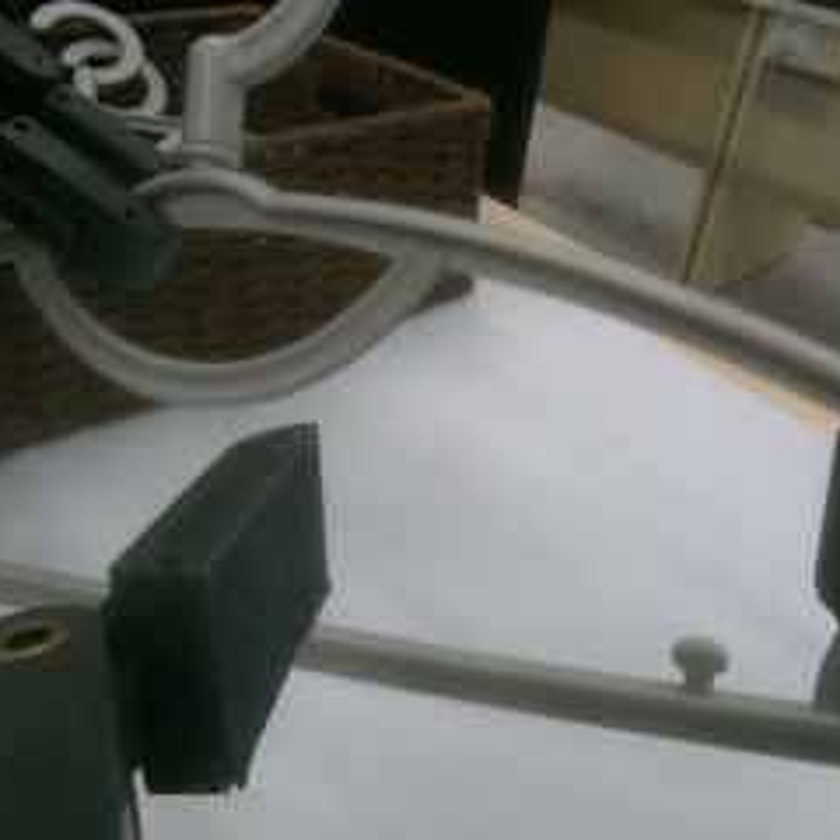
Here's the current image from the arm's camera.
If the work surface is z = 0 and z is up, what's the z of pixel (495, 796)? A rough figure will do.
Its height is 0cm.
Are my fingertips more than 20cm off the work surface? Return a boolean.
false
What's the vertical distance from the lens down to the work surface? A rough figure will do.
It's 24cm up.
